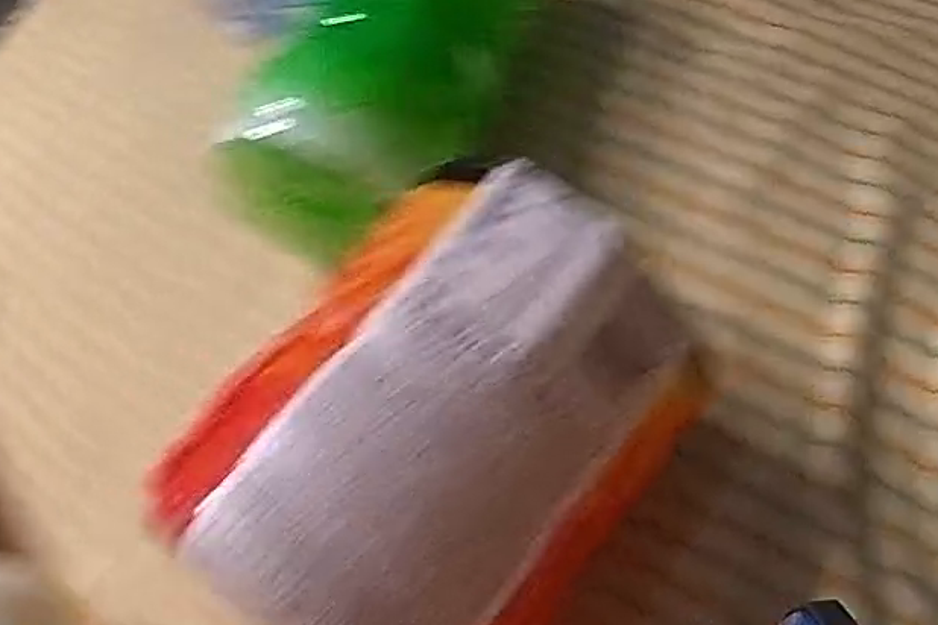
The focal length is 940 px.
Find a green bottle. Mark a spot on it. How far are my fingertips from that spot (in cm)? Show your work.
Where the fingertips would meet: pixel (387, 585), depth ≈ 13.1 cm
Green bottle: pixel (384, 88), depth ≈ 22.4 cm
Ahead = object depth - fingertip depth = 22.4 - 13.1 = 9.3 cm
Right of the fingertips ≈ -0.1 cm
Down from the fingertips ≈ -9.7 cm
Total distance = √(ahead² + right² + down²) = √(9.3² + (-0.1)² + (-9.7)²) = 13.4 cm
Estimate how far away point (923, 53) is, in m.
0.247
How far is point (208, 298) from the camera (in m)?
0.286
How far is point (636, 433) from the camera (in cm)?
17.2
